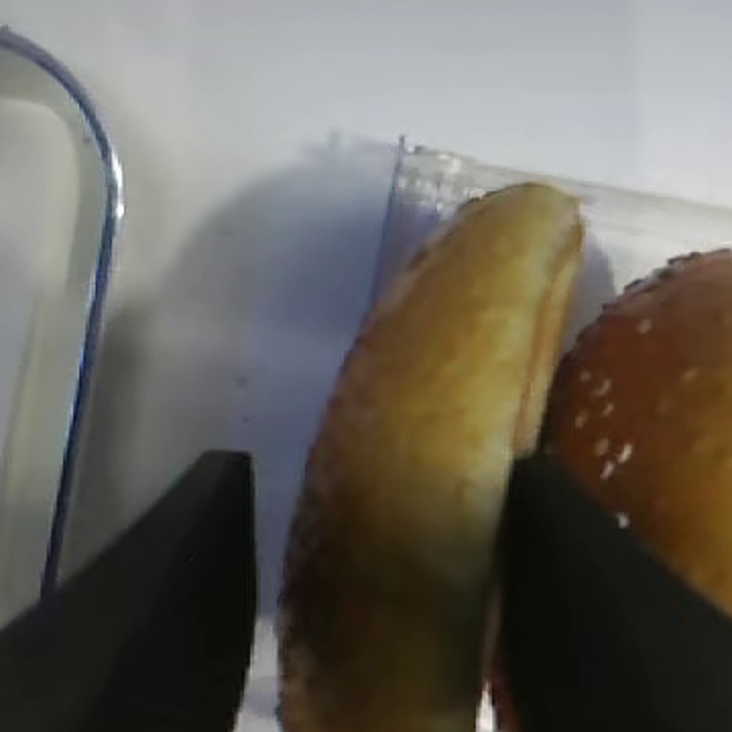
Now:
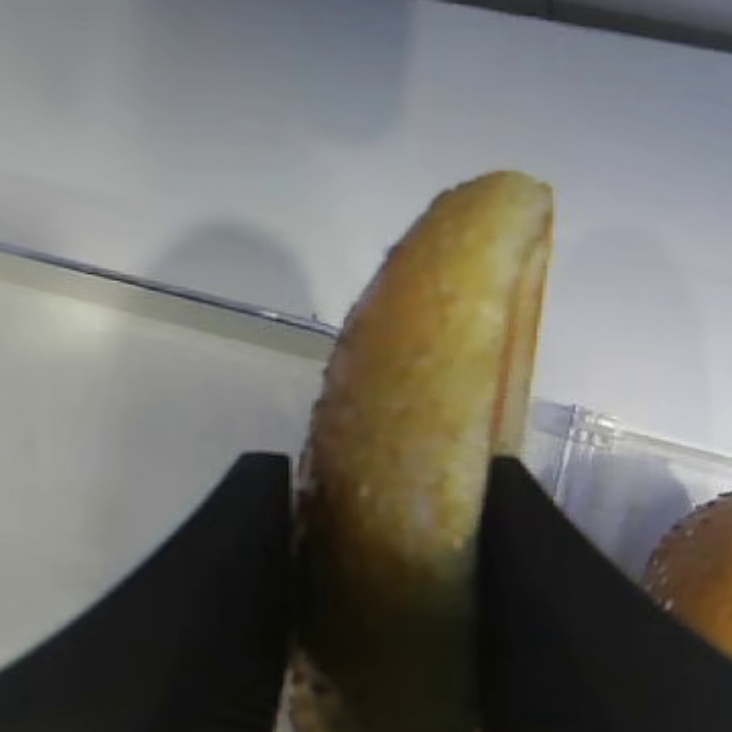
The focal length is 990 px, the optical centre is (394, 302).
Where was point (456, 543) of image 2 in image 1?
moved
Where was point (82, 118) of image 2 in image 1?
out of view
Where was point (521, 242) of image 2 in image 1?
moved
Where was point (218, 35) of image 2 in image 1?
out of view
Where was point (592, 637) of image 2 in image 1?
on the gripper
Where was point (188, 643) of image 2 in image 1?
on the gripper
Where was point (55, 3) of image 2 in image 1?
out of view
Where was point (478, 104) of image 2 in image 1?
out of view
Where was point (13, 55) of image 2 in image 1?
out of view
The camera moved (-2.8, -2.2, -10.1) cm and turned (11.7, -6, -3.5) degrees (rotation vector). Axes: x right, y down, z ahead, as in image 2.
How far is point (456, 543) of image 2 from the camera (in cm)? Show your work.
Match in image 1: it moved, so can't triangulate
Estimated depth: about 10.2 cm
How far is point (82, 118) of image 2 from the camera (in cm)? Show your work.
Match in image 1: out of view, so can't triangulate
Estimated depth: about 34.0 cm
